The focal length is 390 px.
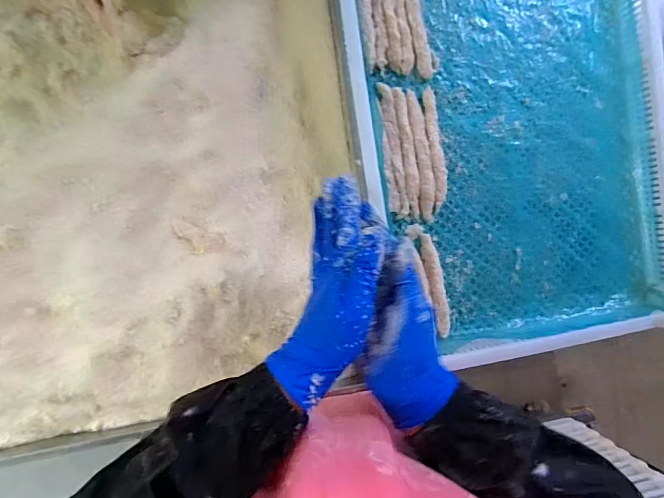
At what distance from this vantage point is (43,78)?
49.2 centimetres

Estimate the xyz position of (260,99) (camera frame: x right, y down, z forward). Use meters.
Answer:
(-0.091, -0.195, 0.527)

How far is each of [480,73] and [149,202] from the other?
0.437m

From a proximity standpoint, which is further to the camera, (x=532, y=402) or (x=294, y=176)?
(x=532, y=402)

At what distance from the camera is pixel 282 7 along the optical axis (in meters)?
0.516

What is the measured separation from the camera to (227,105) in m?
0.518

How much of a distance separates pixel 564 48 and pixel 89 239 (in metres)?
0.628

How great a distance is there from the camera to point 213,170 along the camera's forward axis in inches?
20.11

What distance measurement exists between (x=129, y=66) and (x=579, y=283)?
24.55 inches

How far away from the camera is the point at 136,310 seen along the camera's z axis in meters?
0.471

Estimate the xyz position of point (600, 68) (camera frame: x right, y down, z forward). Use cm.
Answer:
(35.5, -23.9, 48.1)

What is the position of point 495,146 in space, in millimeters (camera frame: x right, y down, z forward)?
(210, -131, 481)

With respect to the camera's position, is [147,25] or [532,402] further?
[532,402]

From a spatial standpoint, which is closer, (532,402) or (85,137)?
(85,137)

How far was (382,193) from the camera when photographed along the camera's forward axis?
1.462 feet

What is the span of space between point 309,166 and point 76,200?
10.48 inches

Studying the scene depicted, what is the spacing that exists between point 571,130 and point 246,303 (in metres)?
0.474

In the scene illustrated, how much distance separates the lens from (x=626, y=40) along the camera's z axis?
1.546 feet

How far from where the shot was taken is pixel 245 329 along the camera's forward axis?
49.1cm

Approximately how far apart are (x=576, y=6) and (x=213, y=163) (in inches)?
20.25

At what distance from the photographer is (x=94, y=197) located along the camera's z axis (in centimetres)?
48.1
